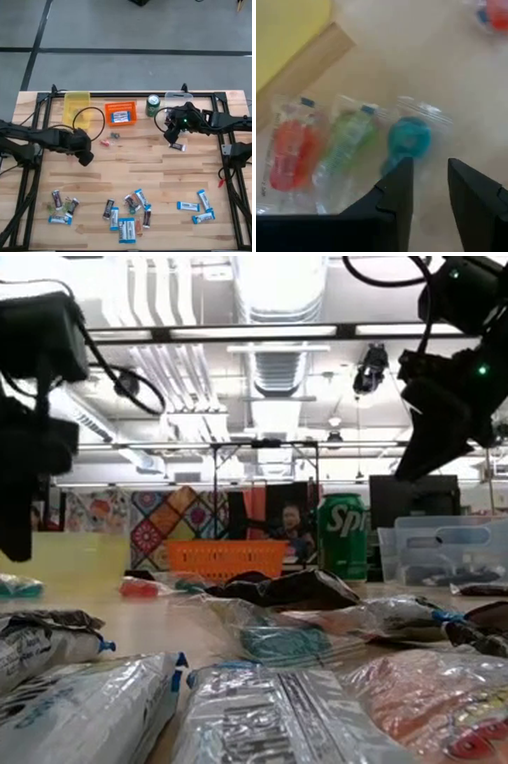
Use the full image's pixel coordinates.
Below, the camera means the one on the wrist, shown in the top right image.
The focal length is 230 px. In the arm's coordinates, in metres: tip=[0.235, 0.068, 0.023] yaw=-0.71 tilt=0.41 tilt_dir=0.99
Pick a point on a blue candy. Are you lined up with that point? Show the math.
Blue candy: at (409, 138)
Going straight down, the gripper lands at: (429, 161)
Gap right in the picture ≈ -0.012 m
Gap up in the picture ≈ 0.014 m
Picture right, in the arm's axes = (cos(yaw), sin(yaw)) = (cos(-0.71), sin(-0.71)) = (0.758, -0.652)
Picture up, in the arm's axes = (-sin(yaw), cos(yaw)) = (0.652, 0.758)
Move = gap right * picture right + gap up * picture up = -0.012 * (0.758, -0.652) + 0.014 * (0.652, 0.758) = (0.000, 0.018) m
Target = tip + move = (0.235, 0.068) + (0.000, 0.018) = (0.235, 0.086) m
Distance to move = sqrt(0.000^2 + 0.018^2) = 0.018 m
Lined up (within 0.02 m)? 0.018 < 0.02, so yes
